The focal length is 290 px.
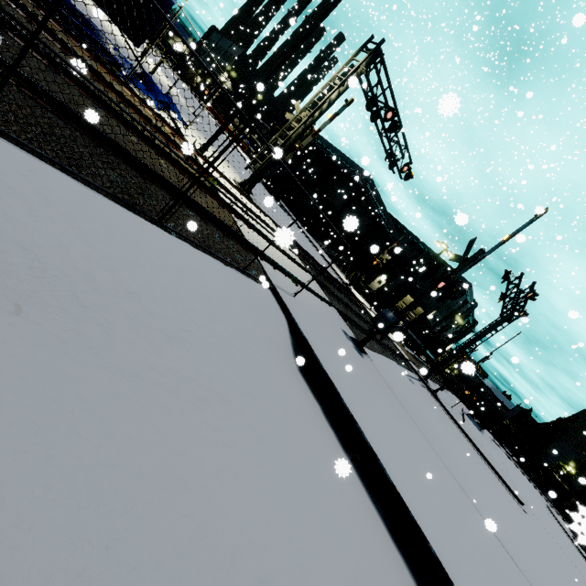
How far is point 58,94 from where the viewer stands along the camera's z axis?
15.6ft

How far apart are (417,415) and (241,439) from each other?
1097 centimetres

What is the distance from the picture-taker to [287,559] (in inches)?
107

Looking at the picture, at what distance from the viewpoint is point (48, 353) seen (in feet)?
7.56

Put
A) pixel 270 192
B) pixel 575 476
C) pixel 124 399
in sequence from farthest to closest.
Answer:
pixel 575 476, pixel 270 192, pixel 124 399

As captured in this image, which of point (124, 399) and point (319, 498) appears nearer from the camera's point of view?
point (124, 399)

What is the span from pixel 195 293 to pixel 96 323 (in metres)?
1.50

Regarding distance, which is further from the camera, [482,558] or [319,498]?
[482,558]

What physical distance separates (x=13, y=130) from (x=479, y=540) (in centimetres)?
1015

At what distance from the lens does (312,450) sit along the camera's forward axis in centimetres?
434

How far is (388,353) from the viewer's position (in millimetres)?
18344

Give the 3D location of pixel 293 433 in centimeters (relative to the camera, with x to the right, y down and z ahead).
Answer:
(1, 204, 425)

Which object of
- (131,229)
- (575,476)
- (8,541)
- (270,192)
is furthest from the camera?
(575,476)

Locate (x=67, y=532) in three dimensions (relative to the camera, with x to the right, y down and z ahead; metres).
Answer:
(-1.30, 1.38, 1.69)

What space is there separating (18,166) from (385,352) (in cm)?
1742

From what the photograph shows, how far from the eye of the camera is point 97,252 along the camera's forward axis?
313 centimetres

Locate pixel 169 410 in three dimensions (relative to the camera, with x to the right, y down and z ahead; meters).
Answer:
(-1.18, 1.13, 2.81)

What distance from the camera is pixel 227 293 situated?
5000mm

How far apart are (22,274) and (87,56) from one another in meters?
9.39

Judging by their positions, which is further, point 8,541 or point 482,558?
point 482,558

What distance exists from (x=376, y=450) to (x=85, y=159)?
20.6 ft

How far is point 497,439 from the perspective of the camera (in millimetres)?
73500

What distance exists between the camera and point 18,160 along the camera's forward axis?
9.94ft
